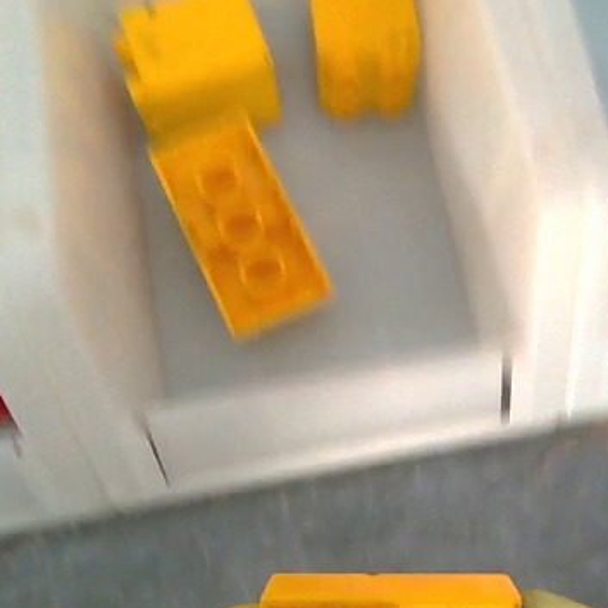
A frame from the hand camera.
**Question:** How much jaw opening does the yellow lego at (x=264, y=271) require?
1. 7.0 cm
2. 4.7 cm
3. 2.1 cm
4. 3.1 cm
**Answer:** 4

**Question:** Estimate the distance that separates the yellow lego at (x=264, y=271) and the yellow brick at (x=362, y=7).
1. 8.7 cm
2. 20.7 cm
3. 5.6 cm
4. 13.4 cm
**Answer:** 1

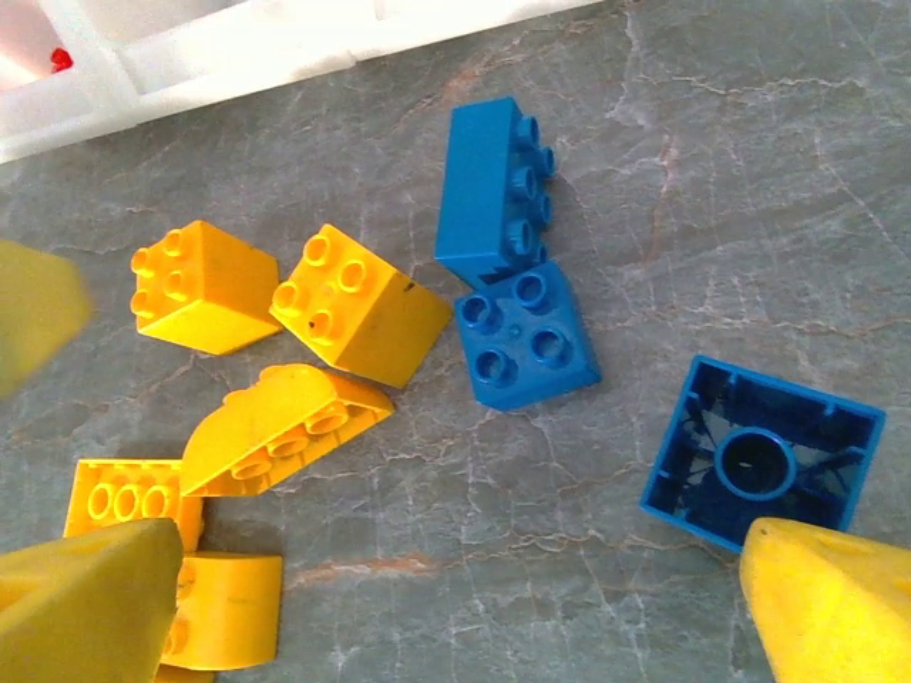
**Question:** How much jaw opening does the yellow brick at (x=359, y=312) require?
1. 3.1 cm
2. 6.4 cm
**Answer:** 1

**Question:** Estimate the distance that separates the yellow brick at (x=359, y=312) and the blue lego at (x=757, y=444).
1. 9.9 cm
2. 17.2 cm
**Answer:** 1

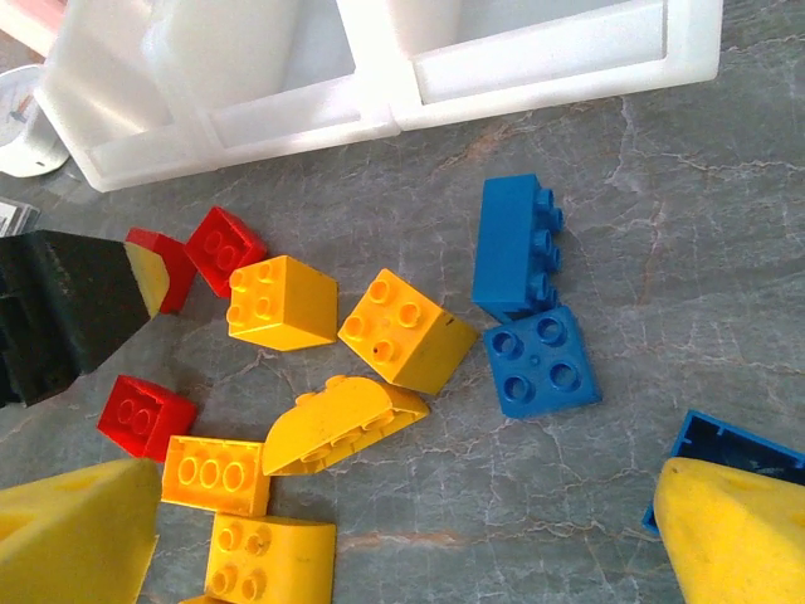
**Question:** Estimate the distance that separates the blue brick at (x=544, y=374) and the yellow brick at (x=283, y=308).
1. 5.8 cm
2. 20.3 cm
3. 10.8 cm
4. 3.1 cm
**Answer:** 3

